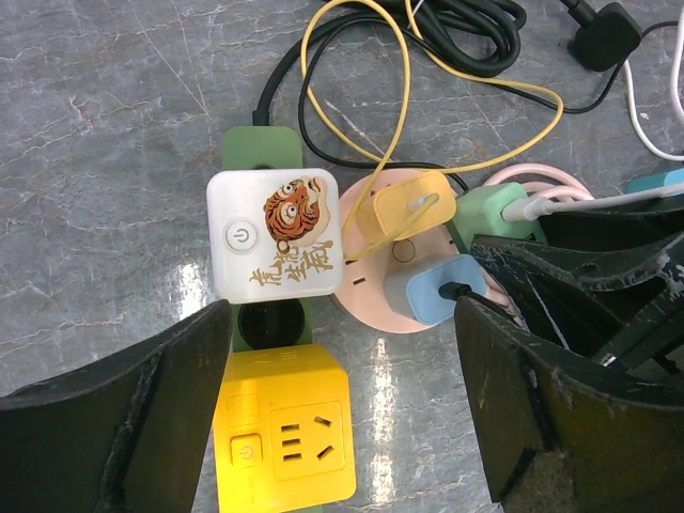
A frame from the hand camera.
Q: If you cropped rows off the top of the photo one at a time, which of the round pink socket or the yellow plug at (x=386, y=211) would disappear first?
A: the yellow plug
Q: Going from the top of the image toward the bottom, which do you get to later: the round pink socket or the yellow plug?
A: the round pink socket
